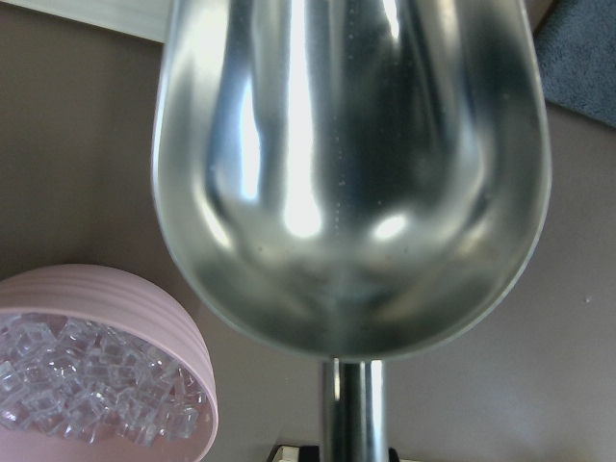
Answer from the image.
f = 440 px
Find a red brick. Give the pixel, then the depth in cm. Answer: I don't see any red brick in this image.
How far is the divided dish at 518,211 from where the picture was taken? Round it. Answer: This image doesn't seem to have a divided dish in it.
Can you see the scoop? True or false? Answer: True.
